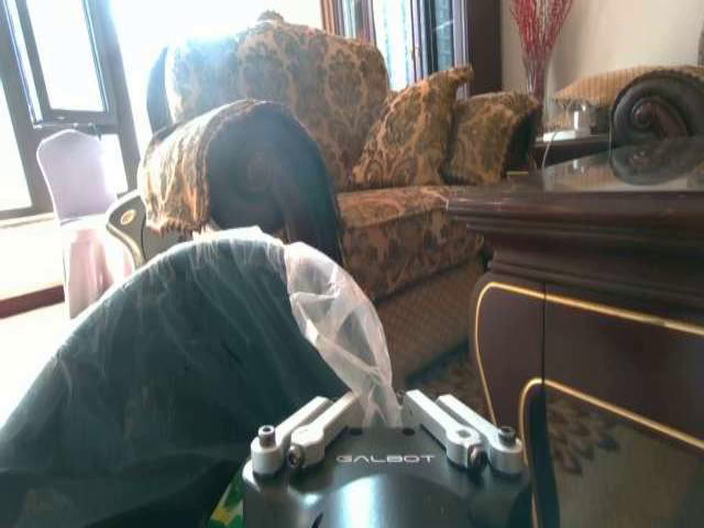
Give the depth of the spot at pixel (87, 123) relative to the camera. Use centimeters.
268.3 centimeters
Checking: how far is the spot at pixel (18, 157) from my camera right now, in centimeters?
253.2 centimeters
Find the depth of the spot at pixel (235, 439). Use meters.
0.225 meters
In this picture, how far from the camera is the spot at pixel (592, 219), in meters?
0.397 meters
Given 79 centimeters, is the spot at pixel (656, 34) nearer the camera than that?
no
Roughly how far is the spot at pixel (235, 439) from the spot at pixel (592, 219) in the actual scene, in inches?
15.8 inches
